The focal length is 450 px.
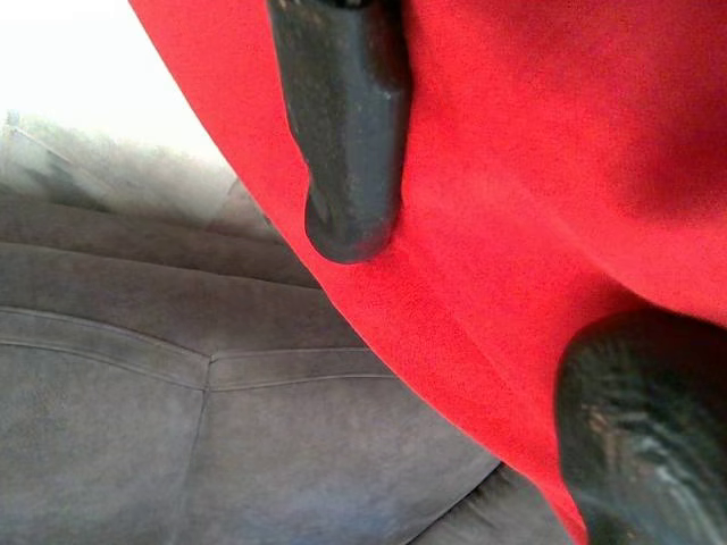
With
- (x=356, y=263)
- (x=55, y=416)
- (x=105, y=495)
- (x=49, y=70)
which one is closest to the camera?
(x=356, y=263)

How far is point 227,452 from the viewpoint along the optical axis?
1.814 feet

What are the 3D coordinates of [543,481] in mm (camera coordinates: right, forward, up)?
(36, 91, -44)

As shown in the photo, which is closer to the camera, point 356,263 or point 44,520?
point 356,263

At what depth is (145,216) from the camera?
77.5 cm

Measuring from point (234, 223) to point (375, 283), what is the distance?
778 millimetres

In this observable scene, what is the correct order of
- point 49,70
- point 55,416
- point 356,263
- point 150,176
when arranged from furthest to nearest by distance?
point 150,176 → point 49,70 → point 55,416 → point 356,263

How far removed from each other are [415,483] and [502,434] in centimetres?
64.7

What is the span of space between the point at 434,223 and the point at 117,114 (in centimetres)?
75.1

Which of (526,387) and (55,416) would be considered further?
(55,416)

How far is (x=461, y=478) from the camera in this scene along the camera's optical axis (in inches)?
27.87

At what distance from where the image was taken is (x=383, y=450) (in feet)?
1.997

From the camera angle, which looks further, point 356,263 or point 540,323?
point 356,263

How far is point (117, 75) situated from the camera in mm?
639

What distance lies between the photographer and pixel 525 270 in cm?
6.3

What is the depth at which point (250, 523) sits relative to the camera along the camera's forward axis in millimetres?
640

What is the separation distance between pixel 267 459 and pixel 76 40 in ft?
2.033

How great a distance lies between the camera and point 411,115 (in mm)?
60

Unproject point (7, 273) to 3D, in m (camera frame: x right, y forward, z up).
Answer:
(-0.394, 0.483, -0.003)

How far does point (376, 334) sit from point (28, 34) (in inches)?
29.04

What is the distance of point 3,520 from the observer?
50.4 cm

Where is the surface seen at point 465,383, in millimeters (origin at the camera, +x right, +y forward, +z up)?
(21, 93, -24)
